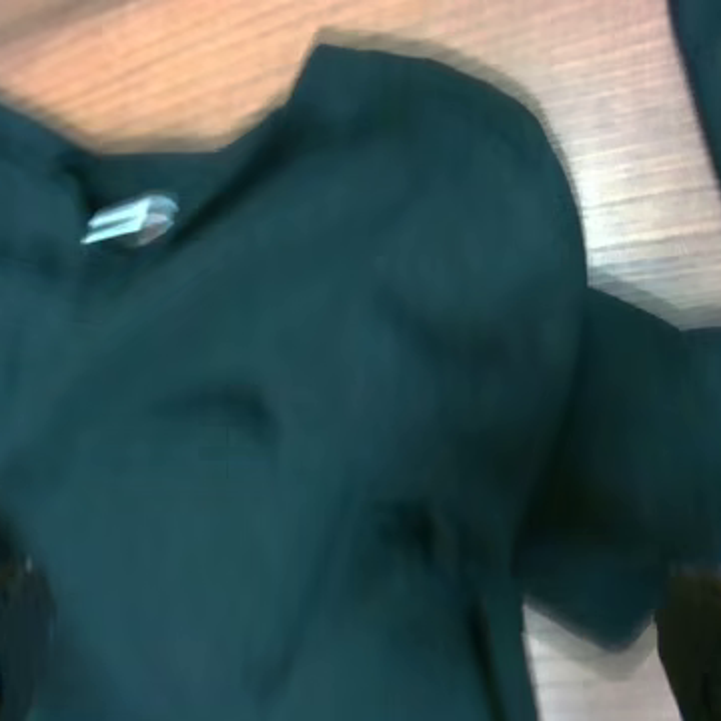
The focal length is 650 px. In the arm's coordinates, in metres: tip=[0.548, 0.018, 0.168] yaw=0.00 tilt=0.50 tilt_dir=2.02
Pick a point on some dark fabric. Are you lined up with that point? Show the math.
Dark fabric: pixel (635, 507)
Going straight down, the gripper lands at: (450, 455)
Offset right in the image ≈ 0.068 m
Offset up in the image ≈ -0.017 m
Image right, in the arm's axes = (cos(yaw), sin(yaw)) = (cos(0.00), sin(0.00)) = (1.000, 0.000)
Image up, in the arm's axes = (-sin(yaw), cos(yaw)) = (0.000, 1.000)
Move = offset right × image right + offset up × image up = 0.068 × (1.000, 0.000) + (-0.017) × (0.000, 1.000) = (0.068, -0.017) m
Goal = tip + move = (0.548, 0.018) + (0.068, -0.017) = (0.616, 0.001) m
Length of the move = √(0.068² + (-0.017)²) = 0.070 m
Lined up (within 0.02 m)? 0.070 ≥ 0.02, so no
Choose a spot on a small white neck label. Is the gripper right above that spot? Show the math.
Small white neck label: pixel (133, 221)
Going straight down, the gripper lands at: (450, 455)
Offset right in the image ≈ -0.144 m
Offset up in the image ≈ 0.100 m
Image right, in the arm's axes = (cos(yaw), sin(yaw)) = (cos(0.00), sin(0.00)) = (1.000, 0.000)
Image up, in the arm's axes = (-sin(yaw), cos(yaw)) = (0.000, 1.000)
Move = offset right × image right + offset up × image up = -0.144 × (1.000, 0.000) + 0.100 × (0.000, 1.000) = (-0.144, 0.100) m
Goal = tip + move = (0.548, 0.018) + (-0.144, 0.100) = (0.404, 0.118) m
Length of the move = √((-0.144)² + 0.100²) = 0.175 m
Lined up (within 0.02 m)? 0.175 ≥ 0.02, so no
